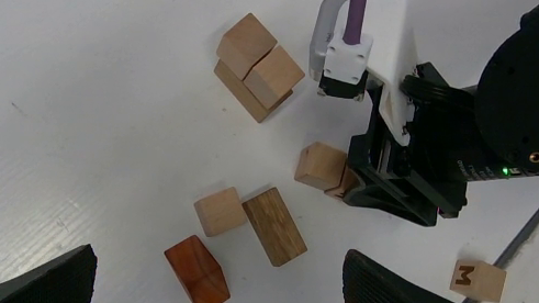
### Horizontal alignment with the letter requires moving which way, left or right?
Right

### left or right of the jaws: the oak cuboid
Right

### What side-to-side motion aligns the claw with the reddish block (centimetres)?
2.2 cm left

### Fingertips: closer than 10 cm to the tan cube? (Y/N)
N

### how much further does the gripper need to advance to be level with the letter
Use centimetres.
11.1 cm

